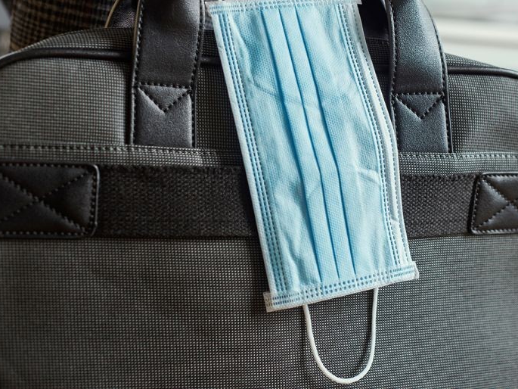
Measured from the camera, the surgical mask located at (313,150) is 69.9 centimeters away.
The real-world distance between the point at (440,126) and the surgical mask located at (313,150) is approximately 8.4 centimeters.
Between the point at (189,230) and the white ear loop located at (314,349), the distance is 9.9 centimeters.
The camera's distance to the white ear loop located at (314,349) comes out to 69.3 centimeters.
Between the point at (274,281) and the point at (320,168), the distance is 6.9 centimeters.
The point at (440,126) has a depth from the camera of 73.6 centimeters.
